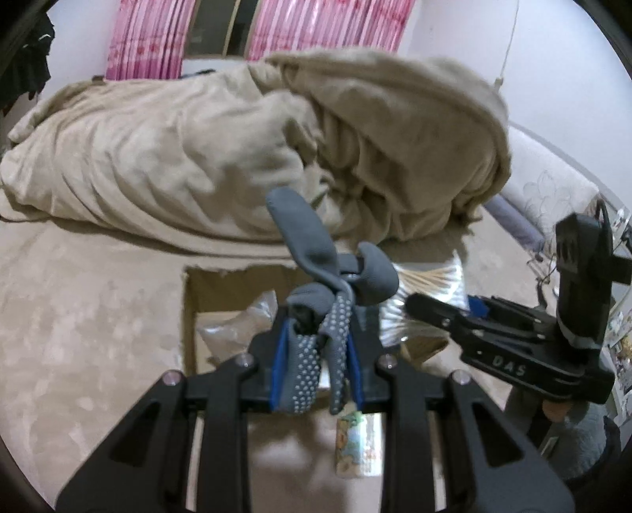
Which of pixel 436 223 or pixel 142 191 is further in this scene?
pixel 436 223

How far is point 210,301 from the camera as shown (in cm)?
22.7

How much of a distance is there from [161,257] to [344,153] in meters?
0.302

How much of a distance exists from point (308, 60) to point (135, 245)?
1.229 feet

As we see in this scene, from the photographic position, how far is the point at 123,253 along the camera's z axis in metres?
0.266

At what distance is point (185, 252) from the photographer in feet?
0.999

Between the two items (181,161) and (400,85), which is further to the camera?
(181,161)

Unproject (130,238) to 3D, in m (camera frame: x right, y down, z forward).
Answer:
(-0.279, -0.027, 0.290)

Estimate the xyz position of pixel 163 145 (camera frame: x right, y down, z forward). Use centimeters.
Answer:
(-20.3, -14.9, 25.5)

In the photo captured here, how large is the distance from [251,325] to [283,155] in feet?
0.678

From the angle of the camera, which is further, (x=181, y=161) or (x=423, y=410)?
(x=181, y=161)

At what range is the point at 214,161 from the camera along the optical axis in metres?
0.258

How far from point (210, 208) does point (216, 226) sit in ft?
0.091

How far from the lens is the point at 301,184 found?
0.313 meters

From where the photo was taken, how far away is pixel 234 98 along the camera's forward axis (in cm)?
38.3

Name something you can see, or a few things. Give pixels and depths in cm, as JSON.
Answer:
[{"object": "beige blanket", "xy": [237, 150], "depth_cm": 25.8}, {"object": "cardboard box", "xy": [221, 288], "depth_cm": 22.3}]

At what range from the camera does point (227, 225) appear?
1.019ft

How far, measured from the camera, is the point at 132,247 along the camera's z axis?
0.280 meters
